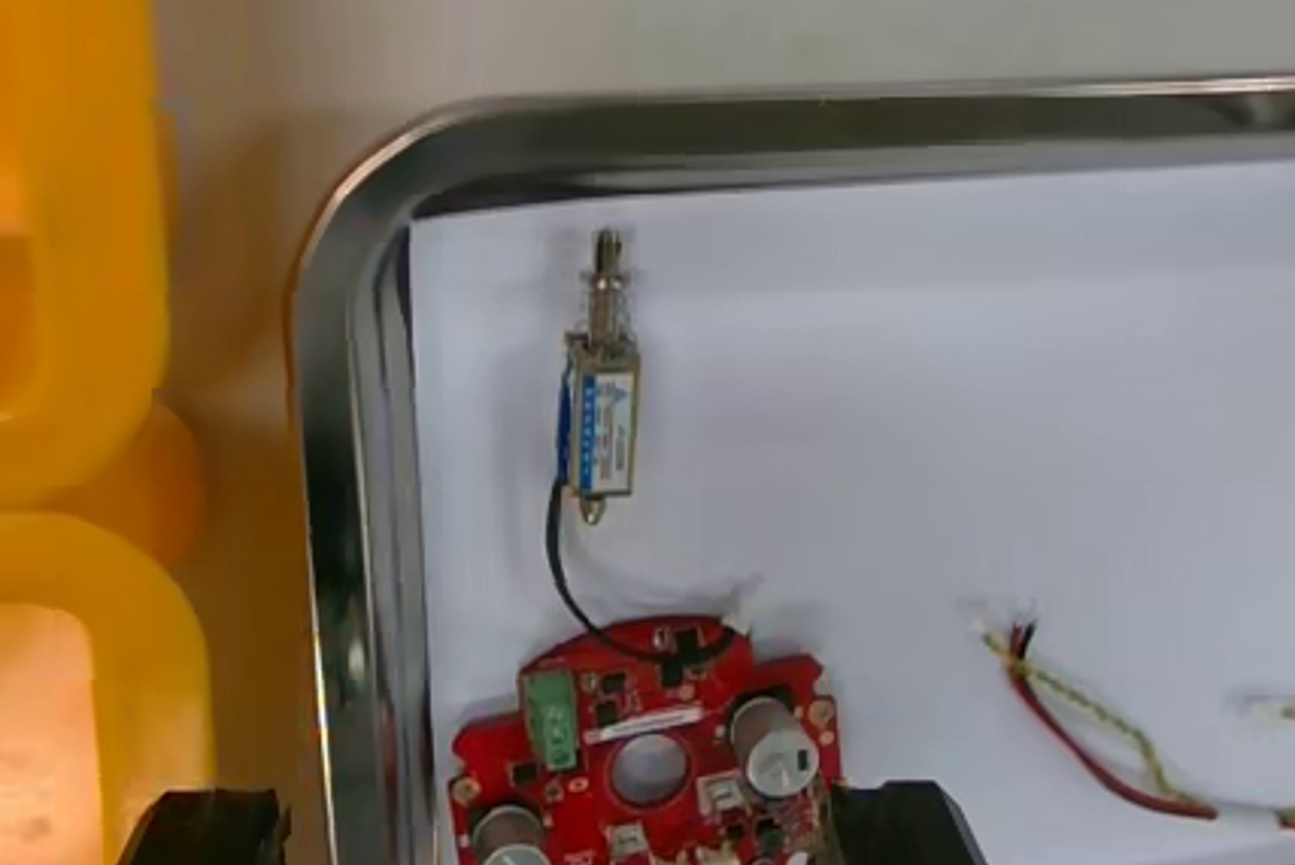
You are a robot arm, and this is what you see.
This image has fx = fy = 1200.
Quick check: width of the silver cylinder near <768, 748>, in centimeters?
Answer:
1.5 cm
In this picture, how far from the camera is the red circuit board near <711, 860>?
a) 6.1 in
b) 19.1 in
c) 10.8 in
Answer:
c
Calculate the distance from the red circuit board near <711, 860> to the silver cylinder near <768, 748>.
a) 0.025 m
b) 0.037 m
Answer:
b
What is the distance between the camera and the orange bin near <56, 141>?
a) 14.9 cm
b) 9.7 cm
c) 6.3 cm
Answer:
a
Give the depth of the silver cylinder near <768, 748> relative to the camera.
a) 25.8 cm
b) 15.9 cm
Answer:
a
